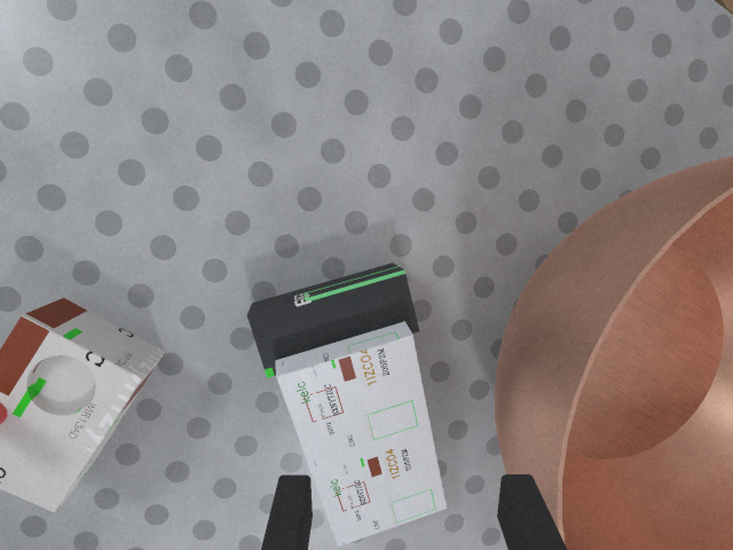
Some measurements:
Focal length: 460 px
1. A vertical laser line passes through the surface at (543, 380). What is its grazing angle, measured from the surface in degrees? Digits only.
2
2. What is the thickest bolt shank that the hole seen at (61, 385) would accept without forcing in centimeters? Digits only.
2.6
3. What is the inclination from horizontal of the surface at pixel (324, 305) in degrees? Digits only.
0
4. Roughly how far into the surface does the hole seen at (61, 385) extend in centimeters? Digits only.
0.5
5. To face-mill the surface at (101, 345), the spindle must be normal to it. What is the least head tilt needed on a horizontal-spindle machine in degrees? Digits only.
0
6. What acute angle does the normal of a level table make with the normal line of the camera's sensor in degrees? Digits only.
13
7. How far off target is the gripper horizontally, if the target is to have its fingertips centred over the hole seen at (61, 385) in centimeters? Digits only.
12.5
